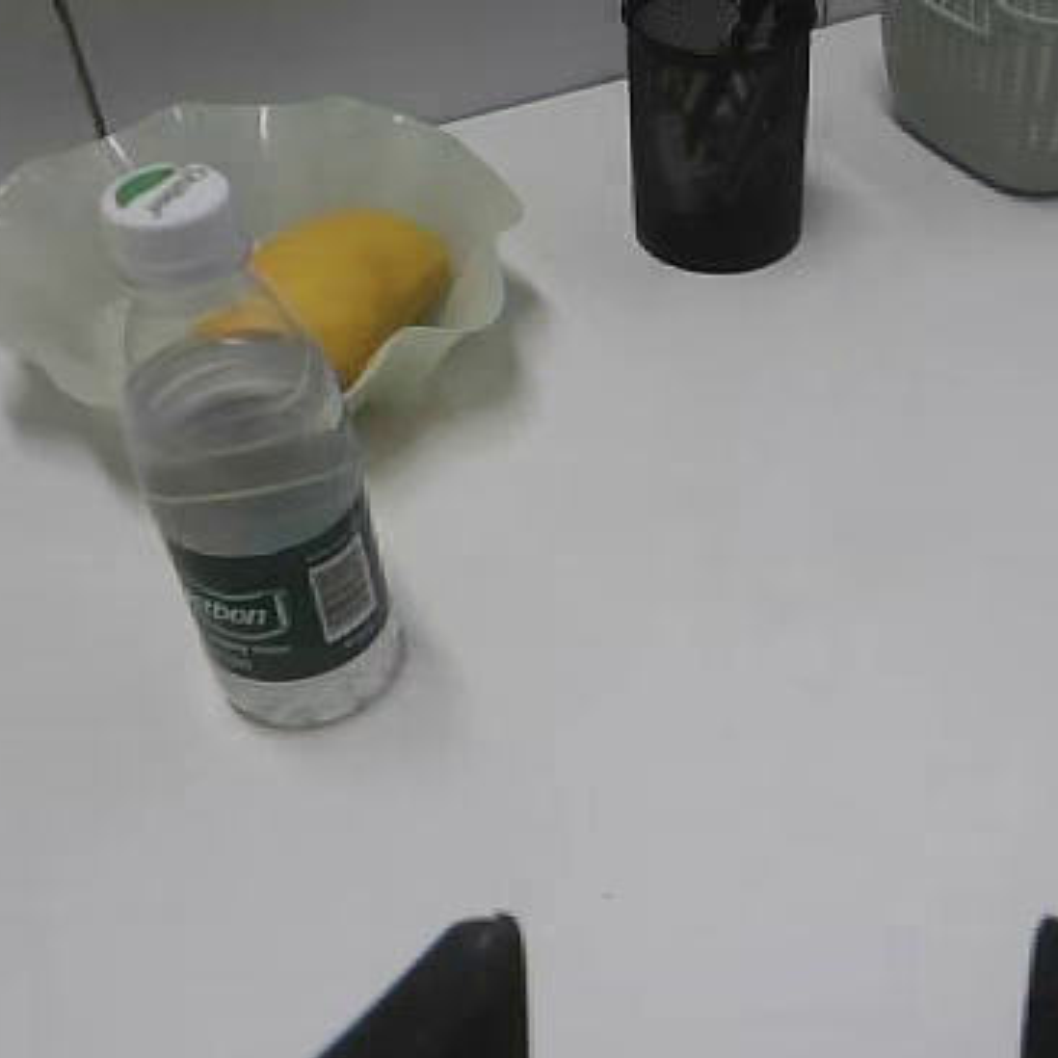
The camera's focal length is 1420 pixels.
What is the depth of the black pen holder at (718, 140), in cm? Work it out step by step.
Physical size ≈ 7.4 cm
Edge pixels: (631, 137), (805, 137)
Size in the image = 805 - 631 = 174 px
Depth = focal length · physical size / size in the image = 1420 · 7.4 / 174 = 60.4 cm
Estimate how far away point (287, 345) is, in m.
0.369
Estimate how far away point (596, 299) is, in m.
0.619
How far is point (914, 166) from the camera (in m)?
0.701
